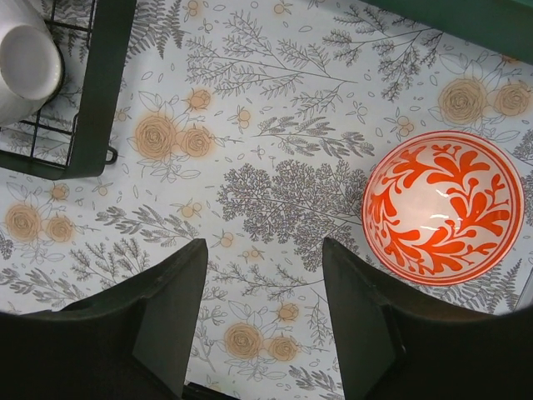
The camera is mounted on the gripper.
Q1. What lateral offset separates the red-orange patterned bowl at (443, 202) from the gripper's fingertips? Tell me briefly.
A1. Should be 0.151 meters to the right.

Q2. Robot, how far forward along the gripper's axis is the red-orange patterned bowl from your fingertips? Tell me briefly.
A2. About 0.098 meters along the axis.

